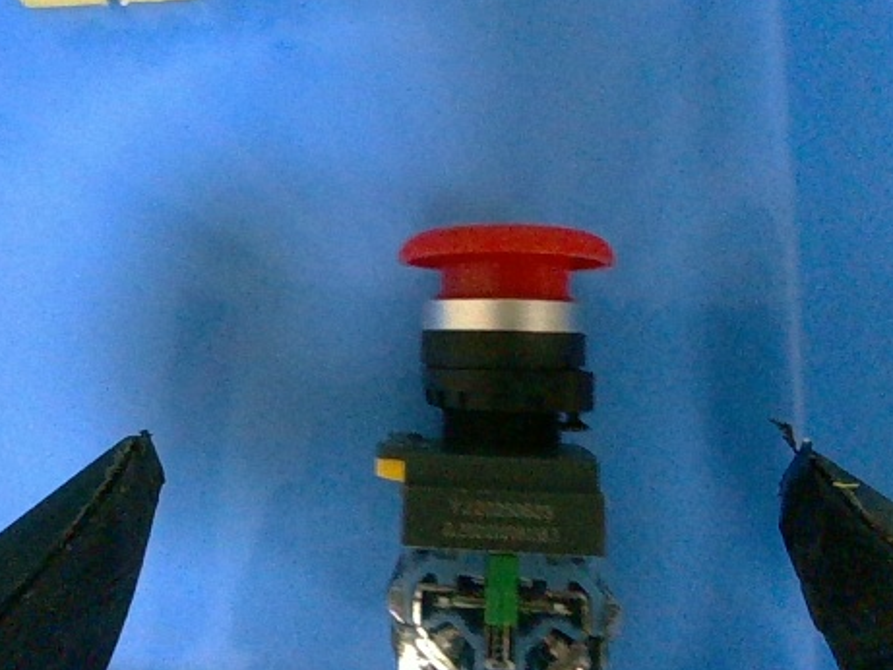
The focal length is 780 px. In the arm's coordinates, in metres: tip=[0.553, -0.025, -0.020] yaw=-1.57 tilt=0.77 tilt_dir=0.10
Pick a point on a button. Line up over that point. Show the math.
Button: pixel (498, 502)
Spot straight below the gripper: (456, 448)
Offset right in the image ≈ 0.007 m
Offset up in the image ≈ -0.008 m
Image right, in the arm's axes = (cos(yaw), sin(yaw)) = (cos(-1.57), sin(-1.57)) = (0.001, -1.000)
Image up, in the arm's axes = (-sin(yaw), cos(yaw)) = (1.000, 0.001)
Move = offset right × image right + offset up × image up = 0.007 × (0.001, -1.000) + (-0.008) × (1.000, 0.001) = (-0.008, -0.007) m
Target = tip + move = (0.553, -0.025) + (-0.008, -0.007) = (0.545, -0.032) m
Length of the move = √((-0.008)² + (-0.007)²) = 0.011 m
Lined up already (within 0.02 m)? 0.011 < 0.02, so yes
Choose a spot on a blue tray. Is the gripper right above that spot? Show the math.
Blue tray: pixel (159, 289)
Spot straight below the gripper: (456, 448)
Offset right in the image ≈ -0.067 m
Offset up in the image ≈ 0.035 m
Image right, in the arm's axes = (cos(yaw), sin(yaw)) = (cos(-1.57), sin(-1.57)) = (0.001, -1.000)
Image up, in the arm's axes = (-sin(yaw), cos(yaw)) = (1.000, 0.001)
Move = offset right × image right + offset up × image up = -0.067 × (0.001, -1.000) + 0.035 × (1.000, 0.001) = (0.035, 0.067) m
Target = tip + move = (0.553, -0.025) + (0.035, 0.067) = (0.588, 0.042) m
Length of the move = √(0.035² + 0.067²) = 0.076 m
Lined up (within 0.02 m)? 0.076 ≥ 0.02, so no
